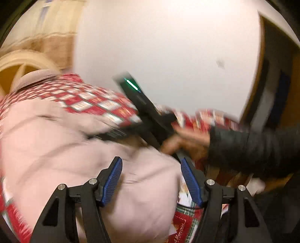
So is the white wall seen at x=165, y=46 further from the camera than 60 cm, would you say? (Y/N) Y
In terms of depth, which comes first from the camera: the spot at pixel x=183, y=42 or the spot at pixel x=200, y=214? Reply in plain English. The spot at pixel x=200, y=214 is nearer the lens.
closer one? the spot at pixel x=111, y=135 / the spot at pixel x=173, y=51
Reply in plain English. I'd say the spot at pixel x=111, y=135.
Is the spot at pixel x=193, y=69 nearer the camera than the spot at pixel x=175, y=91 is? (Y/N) Y
